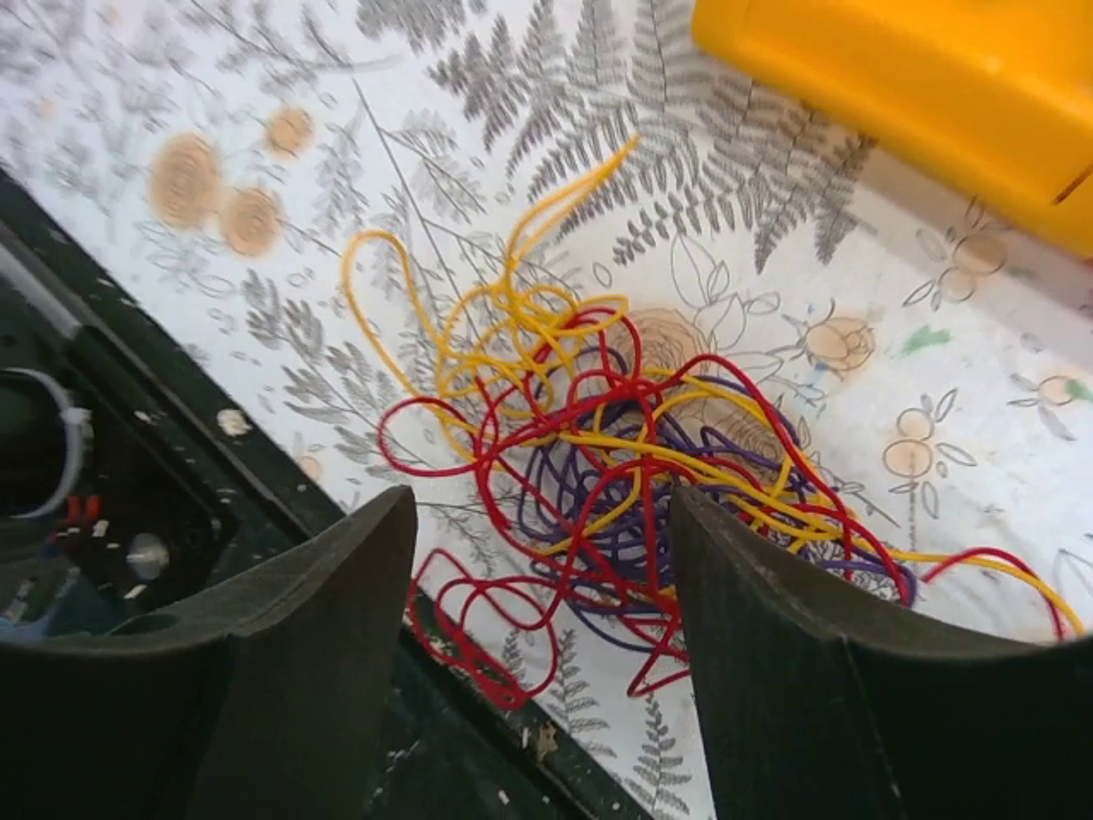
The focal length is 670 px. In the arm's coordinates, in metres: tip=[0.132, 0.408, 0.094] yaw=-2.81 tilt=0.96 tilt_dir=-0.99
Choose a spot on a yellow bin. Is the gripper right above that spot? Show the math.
Yellow bin: at (974, 89)
Where the gripper would land: (618, 485)
Gap right in the image ~ 0.094 m
Gap up in the image ~ 0.095 m
Image right, in the arm's axes = (cos(yaw), sin(yaw)) = (cos(-2.81), sin(-2.81)) = (-0.946, -0.326)
Image up, in the arm's axes = (-sin(yaw), cos(yaw)) = (0.326, -0.946)
Move = gap right * image right + gap up * image up = 0.094 * (-0.946, -0.326) + 0.095 * (0.326, -0.946) = (-0.058, -0.121) m
Target = tip + move = (0.132, 0.408) + (-0.058, -0.121) = (0.074, 0.287) m
Distance to move = sqrt((-0.058)**2 + (-0.121)**2) = 0.134 m
Lined up (within 0.02 m)? 0.134 >= 0.02, so no
